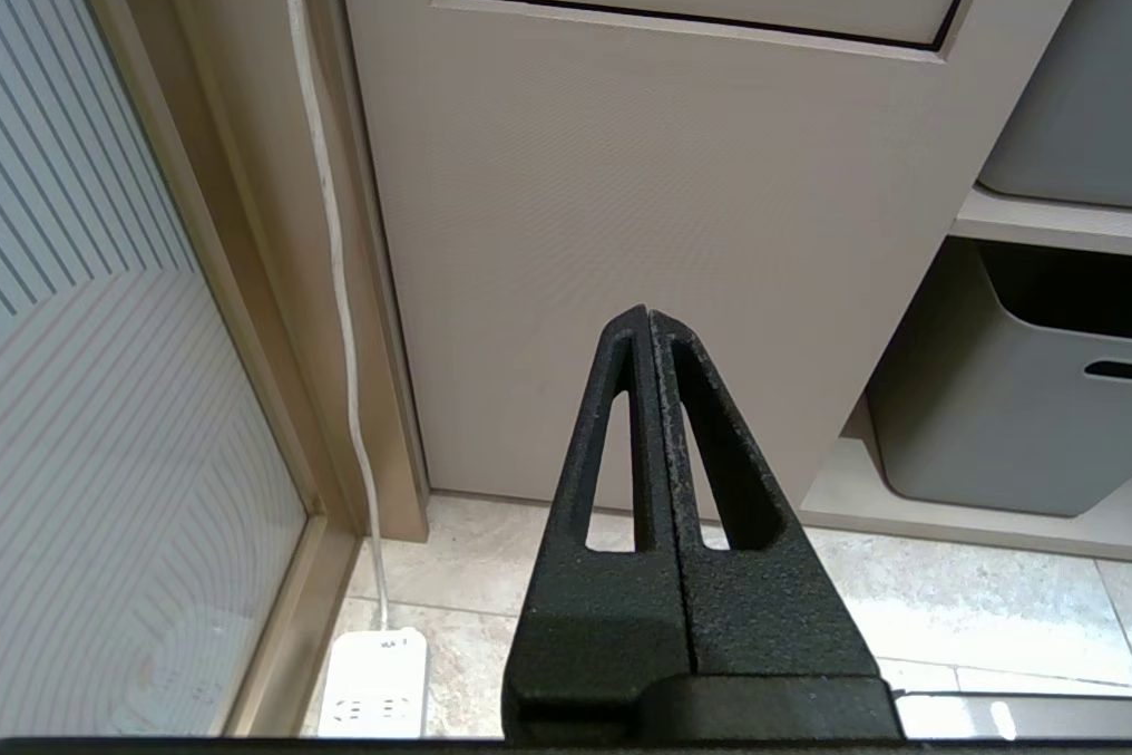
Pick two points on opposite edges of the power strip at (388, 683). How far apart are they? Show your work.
Real size ≈ 9.8 cm
Opposite edges: (325, 683), (427, 683)
Size in the image = 427 - 325 = 102 px
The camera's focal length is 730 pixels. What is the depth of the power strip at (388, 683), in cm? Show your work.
Distance = focal length × real size / size in the image = 730 × 9.8 / 102 = 70.1 cm
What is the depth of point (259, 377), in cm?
57.7
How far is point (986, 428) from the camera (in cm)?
72.2
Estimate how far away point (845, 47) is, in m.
0.428
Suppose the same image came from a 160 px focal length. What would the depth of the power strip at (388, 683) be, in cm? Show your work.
Distance = focal length × real size / size in the image = 160 × 9.8 / 102 = 15.4 cm
